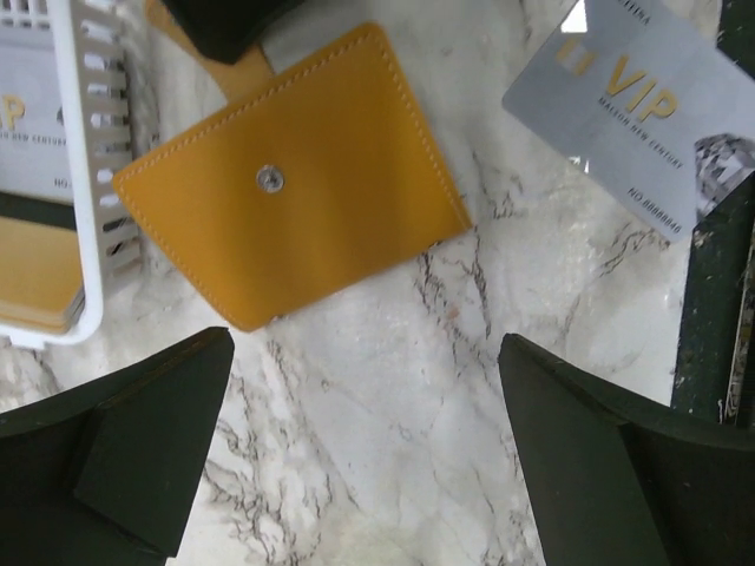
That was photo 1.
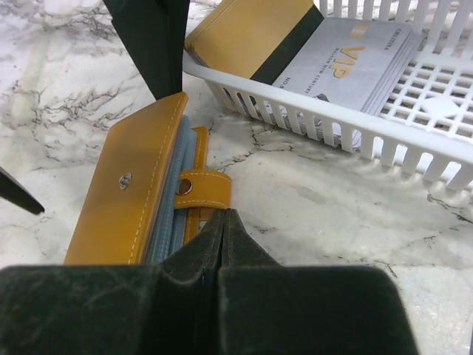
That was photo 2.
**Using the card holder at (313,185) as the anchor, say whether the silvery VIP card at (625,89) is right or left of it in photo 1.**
Right.

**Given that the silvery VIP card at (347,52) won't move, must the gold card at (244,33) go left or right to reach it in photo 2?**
Right.

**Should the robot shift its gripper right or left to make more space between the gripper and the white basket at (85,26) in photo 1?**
Right.

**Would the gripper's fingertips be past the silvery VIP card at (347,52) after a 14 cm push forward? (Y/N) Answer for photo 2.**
Y.

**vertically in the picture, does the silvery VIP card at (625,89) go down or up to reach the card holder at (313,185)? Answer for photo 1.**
Down.

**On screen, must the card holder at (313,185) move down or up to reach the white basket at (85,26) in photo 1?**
Up.

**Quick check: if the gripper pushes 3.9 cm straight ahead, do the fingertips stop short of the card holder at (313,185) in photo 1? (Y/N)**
Y.

